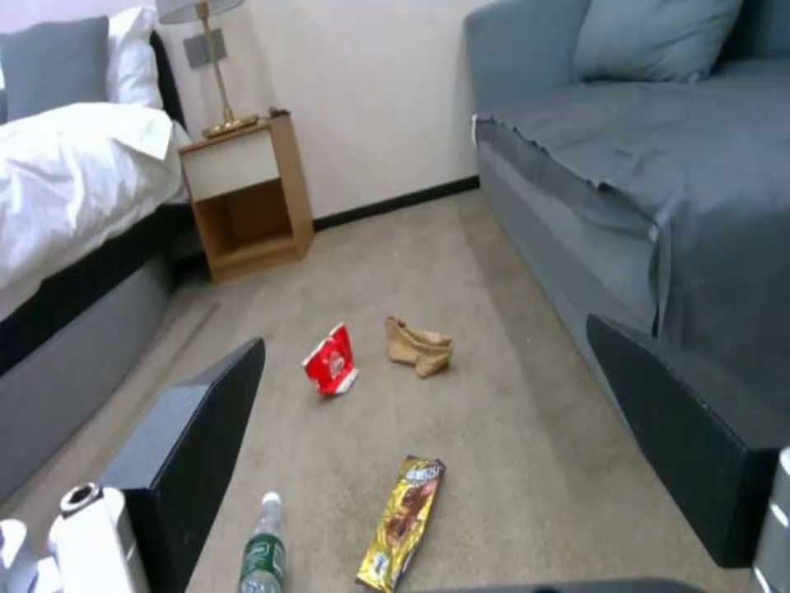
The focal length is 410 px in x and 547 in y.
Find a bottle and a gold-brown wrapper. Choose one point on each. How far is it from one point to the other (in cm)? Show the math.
Bottle: pixel (264, 550), depth ~ 54.2 cm
Gold-brown wrapper: pixel (401, 525), depth ~ 58.3 cm
Difference across the image ~ 18.6 cm
Depth difference = 58.3 - 54.2 = 4.1 cm
Straight-line distance = sqrt(difference across the image**2 + depth difference**2) = sqrt(18.6**2 + 4.1**2) = 19.0 cm
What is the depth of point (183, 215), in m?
1.68
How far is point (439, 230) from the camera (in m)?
1.61
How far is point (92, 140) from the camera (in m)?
1.22
